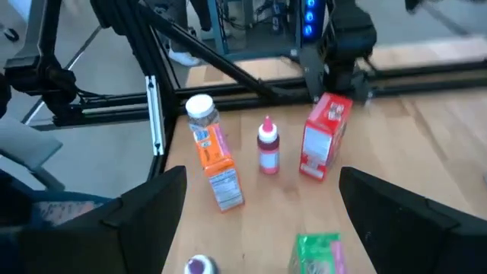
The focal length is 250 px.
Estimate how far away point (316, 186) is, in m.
0.399
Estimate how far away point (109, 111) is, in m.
0.569
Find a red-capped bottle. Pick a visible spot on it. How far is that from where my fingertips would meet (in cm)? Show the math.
Where the fingertips would meet: at (266, 177), depth ≈ 10.9 cm
Red-capped bottle: at (268, 138), depth ≈ 36.1 cm
Ahead = object depth - fingertip depth = 36.1 - 10.9 = 25.2 cm
Right of the fingertips ≈ 2.7 cm
Down from the fingertips ≈ -1.4 cm
Total distance = √(ahead² + right² + down²) = √(25.2² + 2.7² + (-1.4)²) = 25.4 cm
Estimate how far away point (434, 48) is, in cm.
59.9
